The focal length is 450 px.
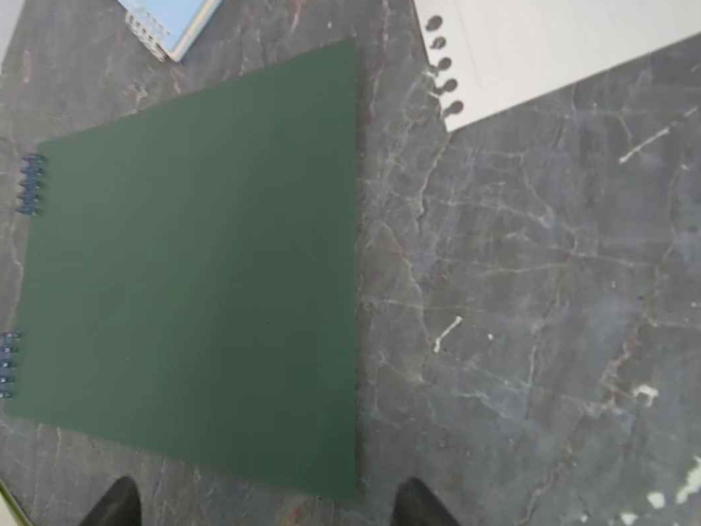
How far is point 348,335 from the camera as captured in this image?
0.19 metres

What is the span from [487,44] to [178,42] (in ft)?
0.57

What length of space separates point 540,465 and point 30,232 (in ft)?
1.14

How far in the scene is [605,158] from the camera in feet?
0.54

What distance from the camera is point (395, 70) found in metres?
0.20

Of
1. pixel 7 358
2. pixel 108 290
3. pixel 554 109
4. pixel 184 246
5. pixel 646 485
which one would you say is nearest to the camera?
pixel 646 485

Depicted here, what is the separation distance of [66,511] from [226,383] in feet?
0.47

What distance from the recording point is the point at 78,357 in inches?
10.32

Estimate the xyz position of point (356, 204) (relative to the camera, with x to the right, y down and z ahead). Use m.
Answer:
(0.001, -0.025, 0.200)

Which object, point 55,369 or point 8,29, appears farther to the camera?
point 8,29

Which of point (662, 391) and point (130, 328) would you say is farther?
point (130, 328)

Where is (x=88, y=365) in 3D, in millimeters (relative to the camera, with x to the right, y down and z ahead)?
(-163, 60, 258)

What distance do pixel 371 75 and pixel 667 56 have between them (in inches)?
4.02

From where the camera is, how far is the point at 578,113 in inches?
6.71

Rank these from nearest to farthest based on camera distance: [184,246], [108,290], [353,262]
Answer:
[353,262] → [184,246] → [108,290]

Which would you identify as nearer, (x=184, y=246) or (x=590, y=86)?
(x=590, y=86)

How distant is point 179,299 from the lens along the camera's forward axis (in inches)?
9.21

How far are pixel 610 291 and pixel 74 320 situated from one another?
286 millimetres

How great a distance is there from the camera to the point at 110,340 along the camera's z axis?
25.3cm

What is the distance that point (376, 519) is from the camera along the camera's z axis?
180 mm

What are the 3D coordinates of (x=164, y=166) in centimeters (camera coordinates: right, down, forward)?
(-11.3, -5.4, 25.3)

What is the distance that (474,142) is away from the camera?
0.18 metres

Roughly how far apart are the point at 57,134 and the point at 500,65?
1.010ft
